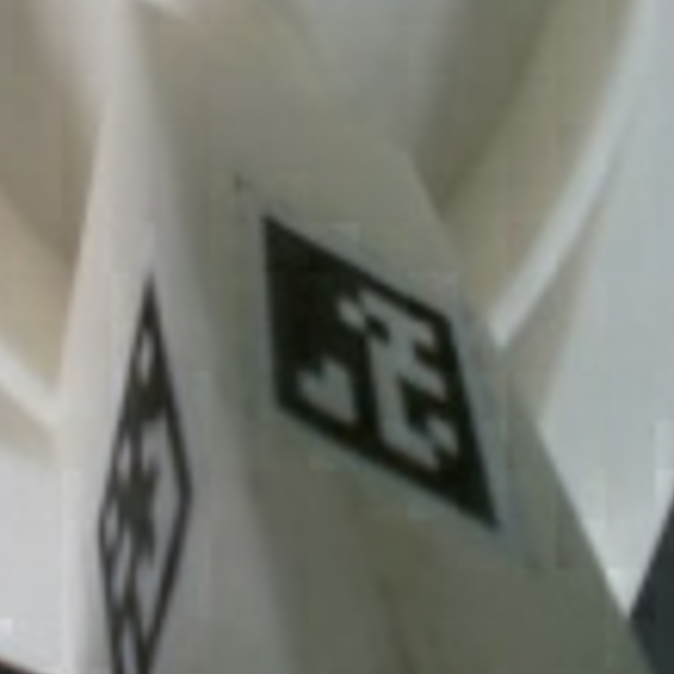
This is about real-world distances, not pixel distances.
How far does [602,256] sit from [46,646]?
82mm

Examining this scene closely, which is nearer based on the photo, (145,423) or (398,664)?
(398,664)

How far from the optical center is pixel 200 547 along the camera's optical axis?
0.080m

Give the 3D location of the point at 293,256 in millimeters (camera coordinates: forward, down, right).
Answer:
(99, -5, -4)

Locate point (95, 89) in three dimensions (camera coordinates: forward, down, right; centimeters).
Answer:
(13.7, -2.0, -3.4)

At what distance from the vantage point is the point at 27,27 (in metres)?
0.134

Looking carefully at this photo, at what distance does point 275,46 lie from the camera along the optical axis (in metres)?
0.132

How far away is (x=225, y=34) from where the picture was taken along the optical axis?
0.128 metres

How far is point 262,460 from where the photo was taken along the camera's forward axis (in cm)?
7.8

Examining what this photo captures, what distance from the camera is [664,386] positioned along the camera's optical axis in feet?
0.444

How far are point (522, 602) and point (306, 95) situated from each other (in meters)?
0.057

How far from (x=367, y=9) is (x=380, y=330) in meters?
0.048

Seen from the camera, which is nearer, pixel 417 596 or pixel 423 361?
pixel 417 596

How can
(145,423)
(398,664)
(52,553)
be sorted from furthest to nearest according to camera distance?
(52,553), (145,423), (398,664)

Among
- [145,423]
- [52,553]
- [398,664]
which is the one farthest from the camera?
[52,553]

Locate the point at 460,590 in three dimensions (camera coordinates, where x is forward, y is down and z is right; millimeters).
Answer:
(79, 11, 10)

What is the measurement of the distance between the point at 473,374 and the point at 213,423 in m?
0.031

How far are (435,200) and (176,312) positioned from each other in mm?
64

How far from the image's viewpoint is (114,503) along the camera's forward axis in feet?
0.299

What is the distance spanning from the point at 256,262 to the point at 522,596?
0.101ft

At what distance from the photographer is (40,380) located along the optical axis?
4.94 inches

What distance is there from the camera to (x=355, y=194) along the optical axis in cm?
11.4
